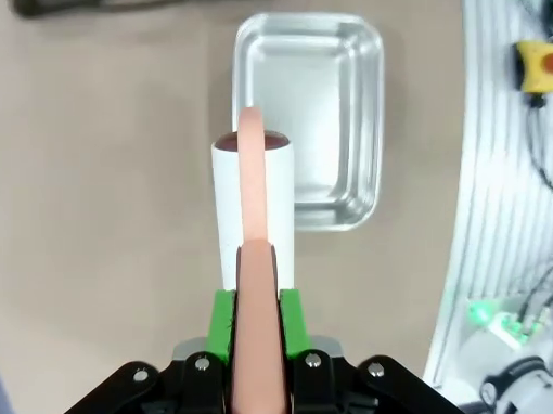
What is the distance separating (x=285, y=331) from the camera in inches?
4.80

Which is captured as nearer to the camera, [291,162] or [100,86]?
[291,162]

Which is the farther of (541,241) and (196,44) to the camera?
(541,241)

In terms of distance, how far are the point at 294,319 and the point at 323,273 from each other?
299 mm

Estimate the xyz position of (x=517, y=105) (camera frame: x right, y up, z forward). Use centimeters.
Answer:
(39.1, 16.2, 54.0)

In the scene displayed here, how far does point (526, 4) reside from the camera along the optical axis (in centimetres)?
50.0

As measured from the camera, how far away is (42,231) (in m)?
0.383

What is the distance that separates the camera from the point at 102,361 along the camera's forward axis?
426 millimetres

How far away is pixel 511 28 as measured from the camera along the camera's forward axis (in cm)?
51.0

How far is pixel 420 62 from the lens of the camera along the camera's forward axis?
37.5 cm

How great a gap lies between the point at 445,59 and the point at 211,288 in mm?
353

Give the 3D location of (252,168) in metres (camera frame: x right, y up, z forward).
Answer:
(-0.010, 0.015, 0.158)

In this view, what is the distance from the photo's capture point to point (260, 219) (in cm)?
15.8

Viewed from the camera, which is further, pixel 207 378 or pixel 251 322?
pixel 251 322

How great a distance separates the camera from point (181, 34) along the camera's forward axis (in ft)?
1.153

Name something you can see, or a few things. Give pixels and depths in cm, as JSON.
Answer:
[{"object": "steel pan", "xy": [310, 117], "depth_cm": 38.0}, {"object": "roller", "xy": [254, 204], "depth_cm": 15.8}]

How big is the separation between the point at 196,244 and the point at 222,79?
16.9 centimetres

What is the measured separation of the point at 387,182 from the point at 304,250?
11.4 centimetres
